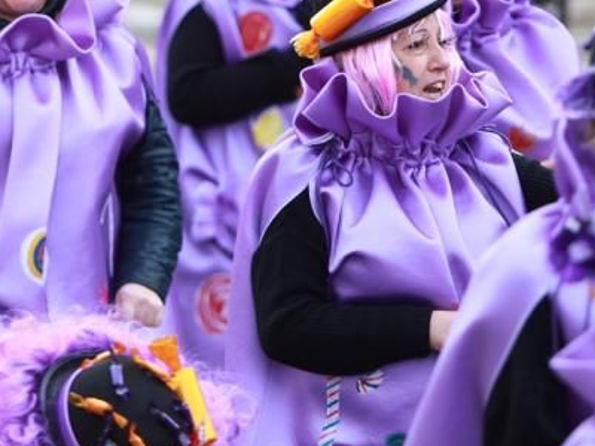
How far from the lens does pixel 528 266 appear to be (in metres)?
3.80

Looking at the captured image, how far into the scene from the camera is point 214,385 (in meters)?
4.34

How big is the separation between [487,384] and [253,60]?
2.84 meters

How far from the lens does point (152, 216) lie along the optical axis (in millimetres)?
5395

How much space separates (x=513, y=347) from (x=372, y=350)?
859 mm

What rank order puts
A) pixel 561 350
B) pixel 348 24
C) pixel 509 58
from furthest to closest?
1. pixel 509 58
2. pixel 348 24
3. pixel 561 350

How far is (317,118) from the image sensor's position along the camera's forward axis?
4.79m

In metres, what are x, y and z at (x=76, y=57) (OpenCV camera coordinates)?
(-0.51, -0.38, 5.29)

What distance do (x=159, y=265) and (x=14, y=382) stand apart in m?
1.40

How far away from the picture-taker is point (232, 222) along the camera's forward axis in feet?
21.9

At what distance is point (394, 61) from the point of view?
187 inches

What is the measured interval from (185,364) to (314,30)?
3.09 feet

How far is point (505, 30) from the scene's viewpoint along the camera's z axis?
6329 mm

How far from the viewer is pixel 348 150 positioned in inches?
190

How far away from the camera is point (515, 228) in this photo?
12.8ft

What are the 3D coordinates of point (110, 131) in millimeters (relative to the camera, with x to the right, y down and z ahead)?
(-427, -209, 5280)

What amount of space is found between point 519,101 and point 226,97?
845 millimetres

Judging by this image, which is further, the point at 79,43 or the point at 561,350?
the point at 79,43

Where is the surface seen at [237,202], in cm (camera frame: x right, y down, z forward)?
(-17, -6, 663)

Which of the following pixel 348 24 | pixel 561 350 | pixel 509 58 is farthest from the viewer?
pixel 509 58

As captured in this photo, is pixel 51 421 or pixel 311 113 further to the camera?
pixel 311 113

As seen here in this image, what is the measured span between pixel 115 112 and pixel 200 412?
1431 millimetres

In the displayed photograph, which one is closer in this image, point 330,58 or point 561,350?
point 561,350
